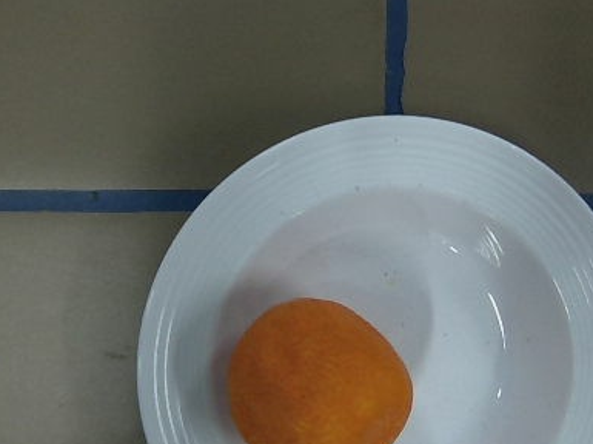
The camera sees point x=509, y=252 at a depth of 13.3 inches.
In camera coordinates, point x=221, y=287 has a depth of 13.0 inches.
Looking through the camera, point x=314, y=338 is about 12.1 inches away.
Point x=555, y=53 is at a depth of 13.9 inches.
